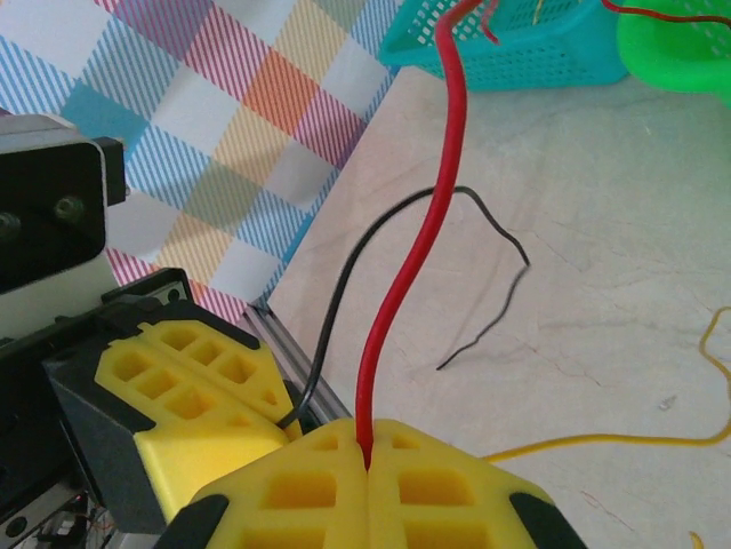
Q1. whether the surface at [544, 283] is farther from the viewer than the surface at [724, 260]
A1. yes

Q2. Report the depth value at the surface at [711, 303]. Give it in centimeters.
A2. 25.8 cm.

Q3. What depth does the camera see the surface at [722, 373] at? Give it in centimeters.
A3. I'd say 24.2 cm.

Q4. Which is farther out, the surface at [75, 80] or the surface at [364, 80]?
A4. The surface at [364, 80], I'd say.

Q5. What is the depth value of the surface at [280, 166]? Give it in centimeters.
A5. Close to 68.3 cm.

